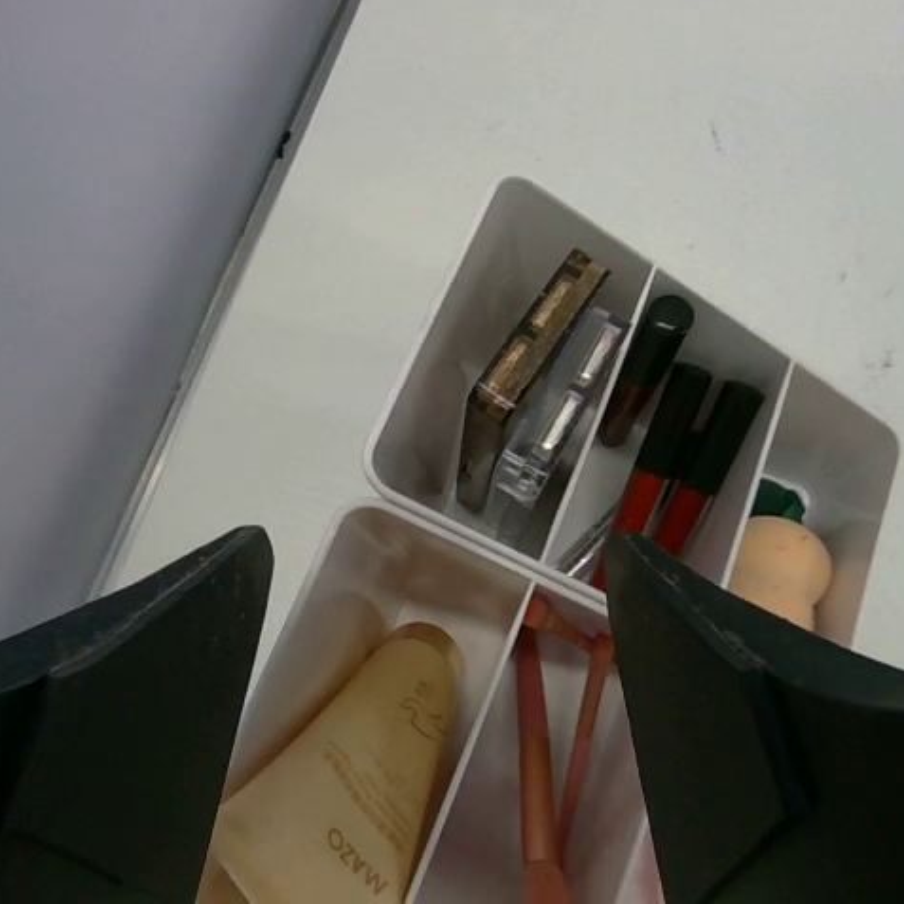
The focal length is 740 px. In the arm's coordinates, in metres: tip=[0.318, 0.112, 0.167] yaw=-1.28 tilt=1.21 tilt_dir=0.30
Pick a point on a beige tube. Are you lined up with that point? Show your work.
Beige tube: at (362, 772)
Where the gripper would land if lowered straight down: (452, 592)
Gap right in the image ≈ -0.021 m
Gap up in the image ≈ -0.047 m
Image right, in the arm's axes = (cos(yaw), sin(yaw)) = (cos(-1.28), sin(-1.28)) = (0.287, -0.958)
Image up, in the arm's axes = (-sin(yaw), cos(yaw)) = (0.958, 0.287)
Move = gap right × image right + gap up × image up = -0.021 × (0.287, -0.958) + (-0.047) × (0.958, 0.287) = (-0.051, 0.007) m
New position = tip + move = (0.318, 0.112) + (-0.051, 0.007) = (0.267, 0.119) m
Length of the move = √((-0.051)² + 0.007²) = 0.051 m
Lined up (within 0.02 m)? 0.051 ≥ 0.02, so no
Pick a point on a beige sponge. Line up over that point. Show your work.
Beige sponge: at (785, 563)
Where the gripper would land if lowered straight down: (452, 592)
Gap right in the image ≈ 0.106 m
Gap up in the image ≈ 0.012 m
Image right, in the arm's axes = (cos(yaw), sin(yaw)) = (cos(-1.28), sin(-1.28)) = (0.287, -0.958)
Image up, in the arm's axes = (-sin(yaw), cos(yaw)) = (0.958, 0.287)
Move = gap right × image right + gap up × image up = 0.106 × (0.287, -0.958) + 0.012 × (0.958, 0.287) = (0.042, -0.098) m
New position = tip + move = (0.318, 0.112) + (0.042, -0.098) = (0.360, 0.014) m
Length of the move = √(0.042² + (-0.098)²) = 0.107 m
Lined up already (within 0.02 m)? 0.107 ≥ 0.02, so no
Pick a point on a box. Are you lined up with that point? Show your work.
Box: at (434, 355)
Where the gripper would land if lowered straight down: (452, 592)
Gap right in the image ≈ -0.003 m
Gap up in the image ≈ 0.054 m
Image right, in the arm's axes = (cos(yaw), sin(yaw)) = (cos(-1.28), sin(-1.28)) = (0.287, -0.958)
Image up, in the arm's axes = (-sin(yaw), cos(yaw)) = (0.958, 0.287)
Move = gap right × image right + gap up × image up = -0.003 × (0.287, -0.958) + 0.054 × (0.958, 0.287) = (0.051, 0.018) m
New position = tip + move = (0.318, 0.112) + (0.051, 0.018) = (0.369, 0.130) m
Length of the move = √(0.051² + 0.018²) = 0.054 m
Lined up (within 0.02 m)? 0.054 ≥ 0.02, so no
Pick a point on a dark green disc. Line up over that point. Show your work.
Dark green disc: at (781, 499)
Where the gripper would land if lowered straight down: (452, 592)
Gap right in the image ≈ 0.118 m
Gap up in the image ≈ 0.041 m
Image right, in the arm's axes = (cos(yaw), sin(yaw)) = (cos(-1.28), sin(-1.28)) = (0.287, -0.958)
Image up, in the arm's axes = (-sin(yaw), cos(yaw)) = (0.958, 0.287)
Move = gap right × image right + gap up × image up = 0.118 × (0.287, -0.958) + 0.041 × (0.958, 0.287) = (0.073, -0.101) m
New position = tip + move = (0.318, 0.112) + (0.073, -0.101) = (0.391, 0.011) m
Length of the move = √(0.073² + (-0.101)²) = 0.125 m
Lined up already (within 0.02 m)? 0.125 ≥ 0.02, so no
